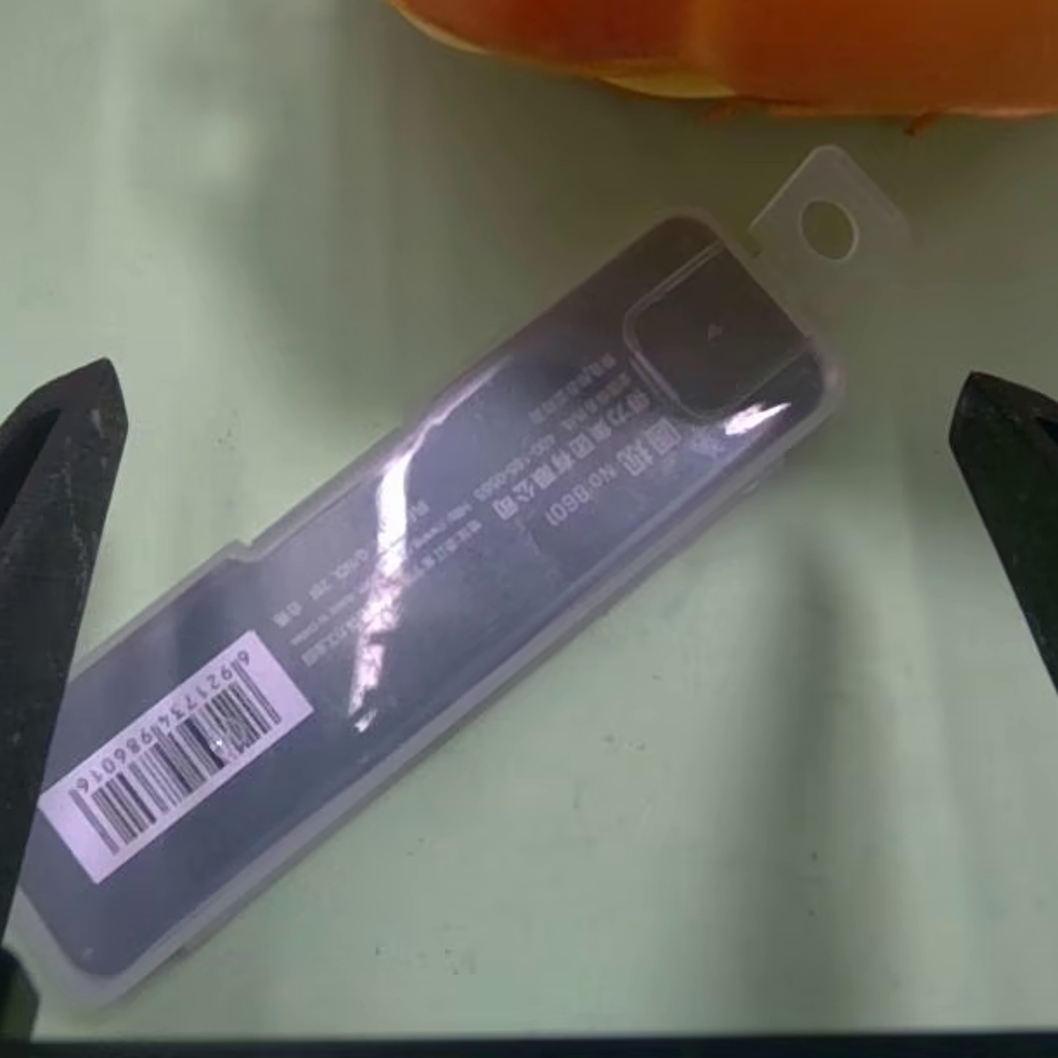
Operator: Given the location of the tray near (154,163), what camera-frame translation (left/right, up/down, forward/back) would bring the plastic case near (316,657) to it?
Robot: Left 2.9 cm, up 7.0 cm, forward 3.0 cm
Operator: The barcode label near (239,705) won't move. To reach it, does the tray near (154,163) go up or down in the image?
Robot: Down
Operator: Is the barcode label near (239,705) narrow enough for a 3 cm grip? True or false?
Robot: True
